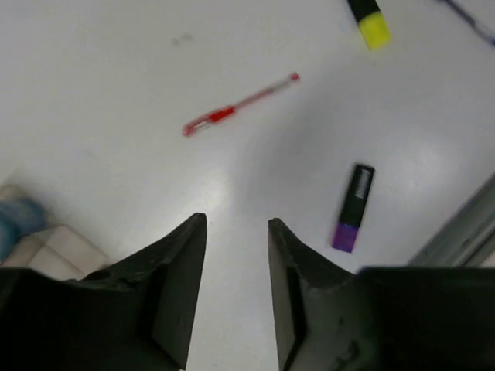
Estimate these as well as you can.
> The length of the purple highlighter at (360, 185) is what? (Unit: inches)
~4.1 inches.
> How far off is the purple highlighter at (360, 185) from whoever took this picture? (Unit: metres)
~0.354 metres.
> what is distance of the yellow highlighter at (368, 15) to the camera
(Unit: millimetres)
~338 millimetres.
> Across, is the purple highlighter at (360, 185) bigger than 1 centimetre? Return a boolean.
True
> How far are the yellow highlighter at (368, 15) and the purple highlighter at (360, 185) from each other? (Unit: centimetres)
~19.2 centimetres.
